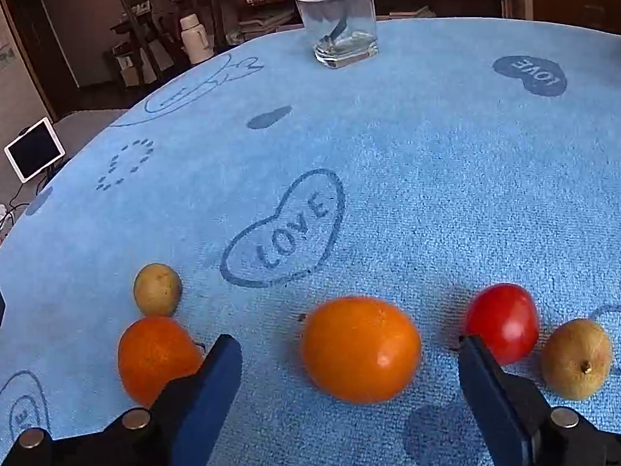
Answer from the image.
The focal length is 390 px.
1. From the camera's view, which of the two is not the leftmost: the small red tomato at x=500, y=314 or the large orange at x=359, y=345?
The small red tomato.
2. If the wrist camera were rolled a full turn about its viewing axis before the shot, which side of the large orange at x=359, y=345 would the small red tomato at x=500, y=314 appear on, left or right?
Right.
